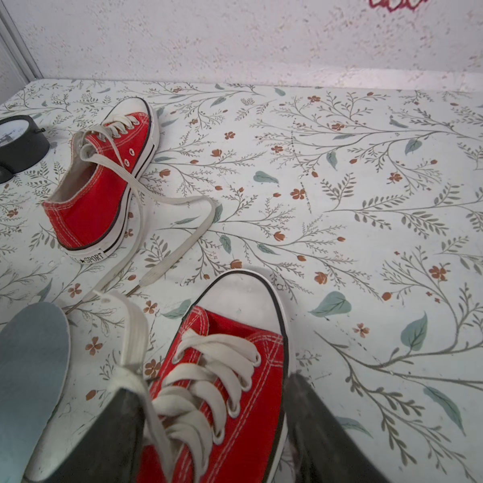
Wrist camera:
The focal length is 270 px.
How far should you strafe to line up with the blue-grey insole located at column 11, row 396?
Left 16.1 centimeters
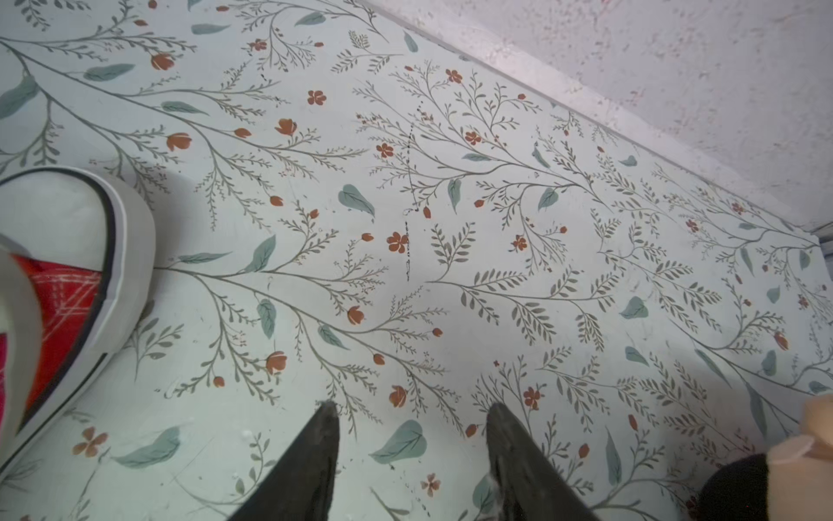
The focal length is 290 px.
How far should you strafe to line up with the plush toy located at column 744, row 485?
Right 21.3 centimeters
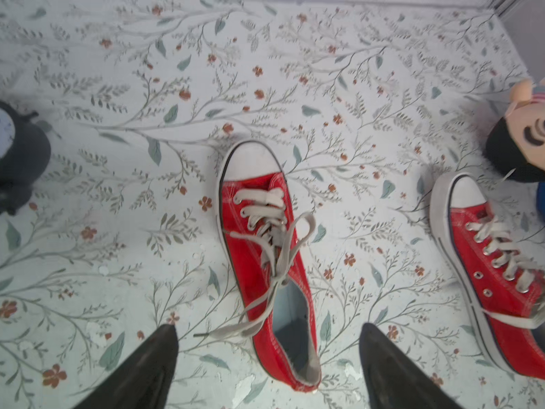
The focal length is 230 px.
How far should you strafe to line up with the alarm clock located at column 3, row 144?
Left 26.3 centimeters
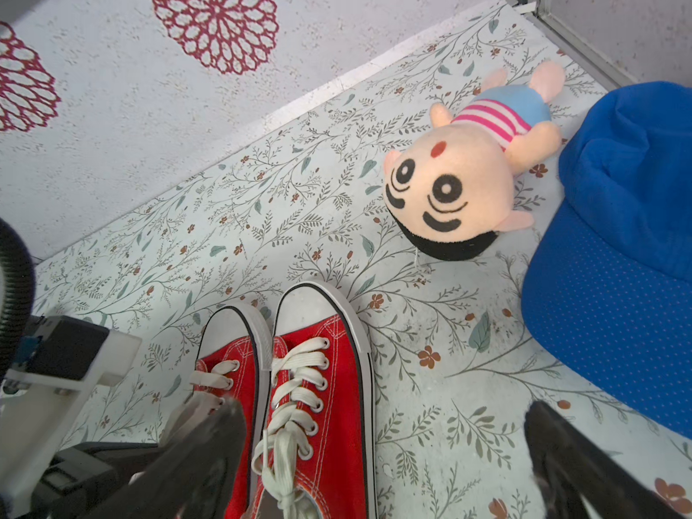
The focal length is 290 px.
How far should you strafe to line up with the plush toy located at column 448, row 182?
Right 4.6 centimeters
